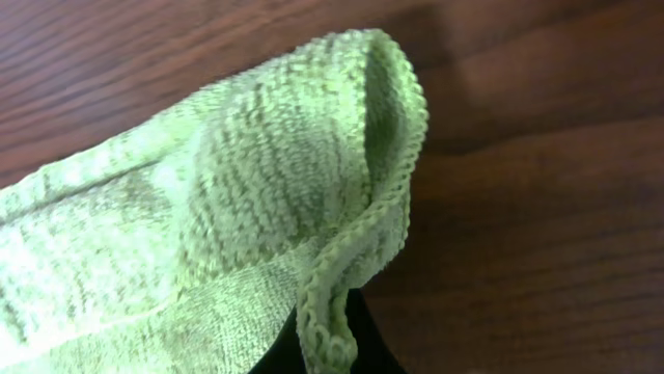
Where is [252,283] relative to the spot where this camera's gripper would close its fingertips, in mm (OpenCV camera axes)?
(-24, -3, 14)

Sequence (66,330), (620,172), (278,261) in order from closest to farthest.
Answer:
(620,172) → (278,261) → (66,330)

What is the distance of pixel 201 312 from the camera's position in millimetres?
114

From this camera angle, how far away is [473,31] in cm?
9.1

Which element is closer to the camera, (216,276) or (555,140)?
(555,140)

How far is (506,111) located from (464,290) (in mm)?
49

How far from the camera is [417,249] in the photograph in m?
0.095

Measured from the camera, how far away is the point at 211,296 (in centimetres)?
11.3

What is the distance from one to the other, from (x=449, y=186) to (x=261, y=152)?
5.4 centimetres

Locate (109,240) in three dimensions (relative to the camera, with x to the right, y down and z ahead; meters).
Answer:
(-0.079, 0.020, 0.121)

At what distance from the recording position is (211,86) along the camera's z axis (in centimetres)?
11.8

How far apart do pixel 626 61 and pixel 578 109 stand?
0.014m

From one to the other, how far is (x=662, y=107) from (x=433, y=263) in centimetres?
6.4

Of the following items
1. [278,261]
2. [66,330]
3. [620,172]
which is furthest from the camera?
[66,330]

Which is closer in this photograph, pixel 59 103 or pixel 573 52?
pixel 573 52

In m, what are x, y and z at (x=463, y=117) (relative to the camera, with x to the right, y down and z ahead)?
(0.037, -0.019, 0.092)

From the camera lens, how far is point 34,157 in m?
0.150

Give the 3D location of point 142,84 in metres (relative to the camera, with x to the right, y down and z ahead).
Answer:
(-0.072, -0.039, 0.130)

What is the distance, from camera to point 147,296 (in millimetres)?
118

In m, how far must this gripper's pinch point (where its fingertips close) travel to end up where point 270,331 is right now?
0.025

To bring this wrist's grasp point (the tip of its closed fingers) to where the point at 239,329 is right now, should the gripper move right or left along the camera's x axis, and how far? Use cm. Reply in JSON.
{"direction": "left", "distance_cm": 2.9}

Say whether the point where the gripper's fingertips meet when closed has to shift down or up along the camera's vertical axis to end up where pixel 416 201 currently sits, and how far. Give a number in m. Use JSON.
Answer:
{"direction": "up", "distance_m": 0.030}

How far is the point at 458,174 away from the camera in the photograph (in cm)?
9.2

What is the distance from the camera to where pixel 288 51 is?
110mm

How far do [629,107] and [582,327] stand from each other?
0.054m

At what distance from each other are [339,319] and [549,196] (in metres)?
0.061

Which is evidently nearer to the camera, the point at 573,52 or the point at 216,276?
the point at 573,52
